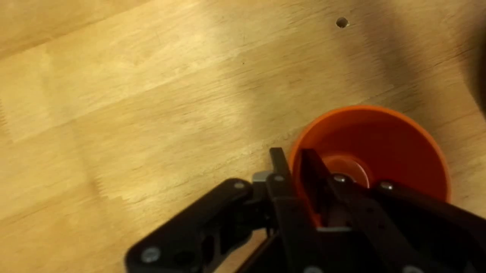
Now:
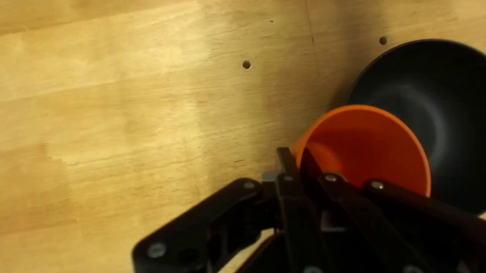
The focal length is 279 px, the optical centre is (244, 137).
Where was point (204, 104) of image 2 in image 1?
[298, 84]
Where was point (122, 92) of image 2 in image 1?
[186, 91]
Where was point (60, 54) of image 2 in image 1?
[98, 60]
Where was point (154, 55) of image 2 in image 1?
[218, 36]
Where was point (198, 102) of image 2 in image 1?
[289, 83]
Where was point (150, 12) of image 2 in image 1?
out of view
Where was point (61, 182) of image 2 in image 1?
[126, 229]
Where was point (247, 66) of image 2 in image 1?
[343, 24]
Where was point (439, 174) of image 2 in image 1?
out of view
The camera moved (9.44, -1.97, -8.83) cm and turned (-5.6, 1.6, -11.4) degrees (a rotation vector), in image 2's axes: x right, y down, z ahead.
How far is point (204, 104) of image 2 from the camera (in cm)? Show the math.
In image 1: (298, 84)
Lens distortion: small
With the camera's turn undone = (298, 84) rotated by (5.6, -1.6, 11.4) degrees = (303, 67)
Shift in x = 303 - 204 = 99 px
Pixels from centre = 303 - 244 = 59 px
Depth = (focal length * move right - pixels from centre * move ahead) / shift = (279 * 9.44 - 59 * (-8.83)) / 99 = (2633.76 - (-520.97)) / 99 = 3154.73 / 99 = 31.9 cm
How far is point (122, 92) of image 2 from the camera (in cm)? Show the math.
In image 1: (186, 91)
Lens distortion: small
With the camera's turn undone = (186, 91) rotated by (5.6, -1.6, 11.4) degrees = (190, 50)
Shift in x = 190 - 122 = 68 px
Pixels from centre = 190 - 244 = -54 px
Depth = (focal length * move right - pixels from centre * move ahead) / shift = (279 * 9.44 - (-54) * (-8.83)) / 68 = (2633.76 - 476.82) / 68 = 2156.94 / 68 = 31.7 cm
